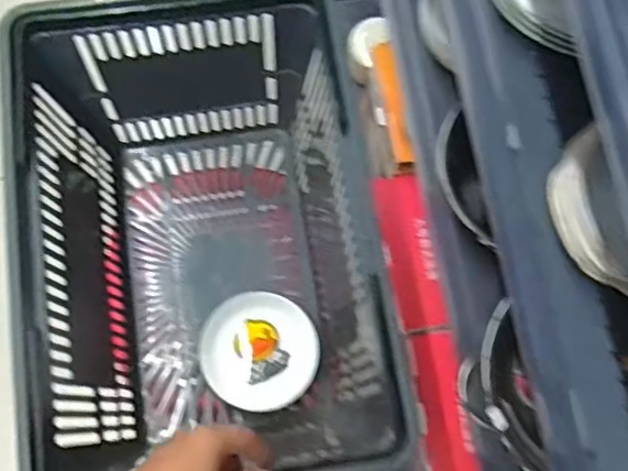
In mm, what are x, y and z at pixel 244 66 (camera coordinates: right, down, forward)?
(-99, -241, 968)

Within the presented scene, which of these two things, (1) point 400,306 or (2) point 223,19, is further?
(1) point 400,306

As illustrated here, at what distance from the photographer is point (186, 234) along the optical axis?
0.859 meters

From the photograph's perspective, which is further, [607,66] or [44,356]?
[44,356]

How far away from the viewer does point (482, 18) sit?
0.672 meters

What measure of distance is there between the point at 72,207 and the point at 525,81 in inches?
19.67

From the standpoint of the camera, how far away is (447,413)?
3.093 feet

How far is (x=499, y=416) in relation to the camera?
2.374ft

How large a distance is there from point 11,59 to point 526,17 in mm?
482

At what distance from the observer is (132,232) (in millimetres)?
850

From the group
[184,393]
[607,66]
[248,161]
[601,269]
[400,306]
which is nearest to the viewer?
[607,66]

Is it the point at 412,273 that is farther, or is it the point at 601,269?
the point at 412,273

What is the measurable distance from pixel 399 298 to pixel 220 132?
36.1 centimetres

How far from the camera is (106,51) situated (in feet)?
2.294

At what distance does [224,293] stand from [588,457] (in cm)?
42.7

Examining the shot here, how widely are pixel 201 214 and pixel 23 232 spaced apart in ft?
0.947

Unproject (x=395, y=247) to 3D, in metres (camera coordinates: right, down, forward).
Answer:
(0.121, 0.017, 1.004)

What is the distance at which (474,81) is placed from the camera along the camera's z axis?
26.82 inches

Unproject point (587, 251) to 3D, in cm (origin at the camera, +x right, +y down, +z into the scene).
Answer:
(23.2, 1.4, 57.4)

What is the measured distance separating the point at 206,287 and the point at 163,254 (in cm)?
8.5

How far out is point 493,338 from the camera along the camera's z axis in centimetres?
75.0

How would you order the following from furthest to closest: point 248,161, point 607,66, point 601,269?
point 248,161, point 601,269, point 607,66

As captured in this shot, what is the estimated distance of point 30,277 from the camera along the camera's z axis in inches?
23.08
